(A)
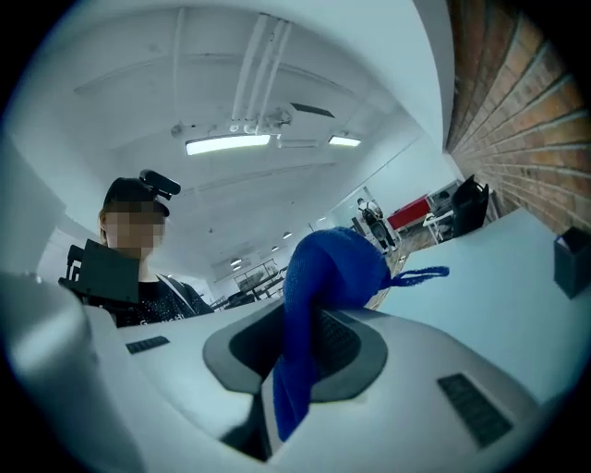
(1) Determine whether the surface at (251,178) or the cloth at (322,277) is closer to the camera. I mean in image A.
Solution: Of the surface at (251,178) and the cloth at (322,277), the shallower in depth is the cloth at (322,277).
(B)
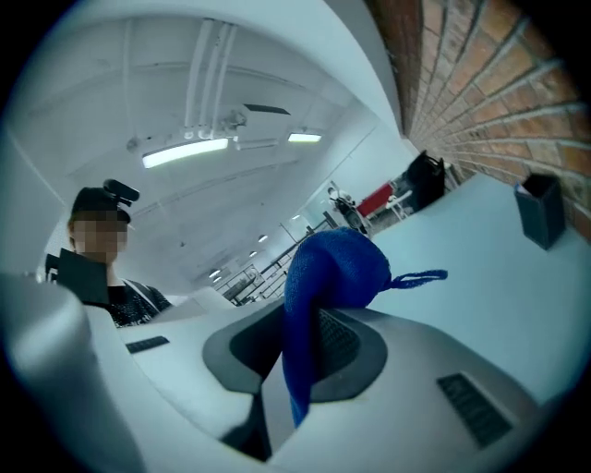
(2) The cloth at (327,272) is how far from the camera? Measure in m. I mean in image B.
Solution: Measured from the camera, the cloth at (327,272) is 0.10 m away.
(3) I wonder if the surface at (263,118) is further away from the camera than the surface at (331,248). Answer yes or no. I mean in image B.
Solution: Yes
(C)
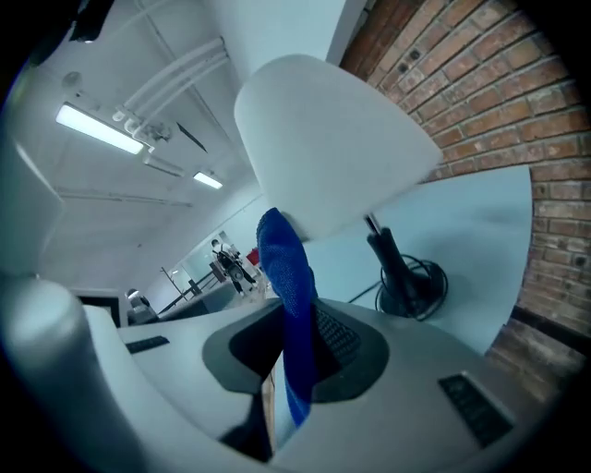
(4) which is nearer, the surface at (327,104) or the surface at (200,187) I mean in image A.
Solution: Of the surface at (327,104) and the surface at (200,187), nearest the camera position is the surface at (327,104).
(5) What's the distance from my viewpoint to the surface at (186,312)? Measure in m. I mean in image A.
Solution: The surface at (186,312) appears at a camera distance of 0.29 m.
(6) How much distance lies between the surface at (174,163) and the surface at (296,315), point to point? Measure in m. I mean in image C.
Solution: The 3D distance between the surface at (174,163) and the surface at (296,315) comes to 2.98 m.
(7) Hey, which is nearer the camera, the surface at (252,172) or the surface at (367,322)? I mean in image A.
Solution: Of the surface at (252,172) and the surface at (367,322), the shallower in depth is the surface at (367,322).
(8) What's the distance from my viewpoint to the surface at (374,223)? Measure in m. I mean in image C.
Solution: The surface at (374,223) sits 0.17 m from the camera.
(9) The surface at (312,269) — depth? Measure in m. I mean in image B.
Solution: The camera is separated from the surface at (312,269) by 0.10 m.
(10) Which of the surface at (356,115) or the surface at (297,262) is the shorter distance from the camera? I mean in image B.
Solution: Measured from the camera, the closer of the surface at (356,115) and the surface at (297,262) is the surface at (297,262).
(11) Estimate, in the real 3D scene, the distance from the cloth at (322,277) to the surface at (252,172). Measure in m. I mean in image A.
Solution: As the crow flies, the cloth at (322,277) to the surface at (252,172) is 3.69 m.
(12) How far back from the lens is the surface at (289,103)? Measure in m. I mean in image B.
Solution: Measured from the camera, the surface at (289,103) is 2.17 m away.
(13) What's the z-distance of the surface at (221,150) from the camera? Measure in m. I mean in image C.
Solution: The picture puts the surface at (221,150) at a depth of 2.82 m.
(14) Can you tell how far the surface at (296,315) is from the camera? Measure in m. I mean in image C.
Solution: Looking through the camera, the surface at (296,315) is about 0.09 m away.
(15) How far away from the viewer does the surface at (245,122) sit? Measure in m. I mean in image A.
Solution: The surface at (245,122) appears at a camera distance of 1.39 m.
